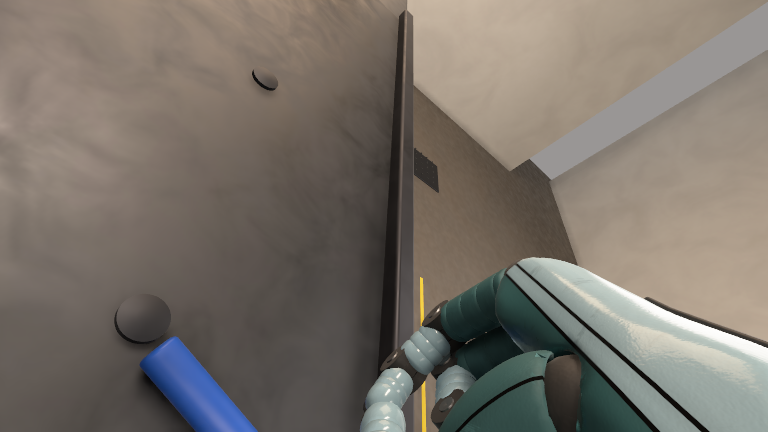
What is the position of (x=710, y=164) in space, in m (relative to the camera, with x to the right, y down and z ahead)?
(2.546, -0.402, 3.233)

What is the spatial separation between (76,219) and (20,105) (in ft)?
0.266

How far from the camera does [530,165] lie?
426.6cm

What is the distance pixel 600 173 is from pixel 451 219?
2327mm

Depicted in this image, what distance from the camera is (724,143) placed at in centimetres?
323.3

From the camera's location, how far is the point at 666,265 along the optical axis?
3101mm

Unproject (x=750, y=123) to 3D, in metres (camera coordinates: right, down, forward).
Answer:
(2.794, -0.705, 3.160)

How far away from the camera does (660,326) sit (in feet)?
0.220

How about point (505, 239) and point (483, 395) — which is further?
point (505, 239)

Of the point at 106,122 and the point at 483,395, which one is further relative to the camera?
the point at 106,122

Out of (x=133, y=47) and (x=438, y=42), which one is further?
(x=438, y=42)

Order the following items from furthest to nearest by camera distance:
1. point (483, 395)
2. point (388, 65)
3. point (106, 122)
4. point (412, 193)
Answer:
point (388, 65) → point (412, 193) → point (106, 122) → point (483, 395)

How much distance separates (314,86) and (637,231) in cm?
364.4

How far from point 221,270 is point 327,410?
12.2cm

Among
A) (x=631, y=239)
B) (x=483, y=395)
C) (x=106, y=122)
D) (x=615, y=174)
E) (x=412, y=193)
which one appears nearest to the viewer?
(x=483, y=395)

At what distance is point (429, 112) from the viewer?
306.7 cm

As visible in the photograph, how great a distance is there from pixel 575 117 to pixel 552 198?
113.7 centimetres

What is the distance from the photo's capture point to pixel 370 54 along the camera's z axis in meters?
0.658

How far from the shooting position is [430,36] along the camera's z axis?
9.396 feet

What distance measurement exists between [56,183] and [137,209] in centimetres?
4.4

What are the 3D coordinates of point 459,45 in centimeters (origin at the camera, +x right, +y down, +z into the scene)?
(52.8, -119.2, 289.9)

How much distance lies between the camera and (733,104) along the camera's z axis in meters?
3.336

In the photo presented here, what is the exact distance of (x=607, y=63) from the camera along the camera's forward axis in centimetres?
294.0
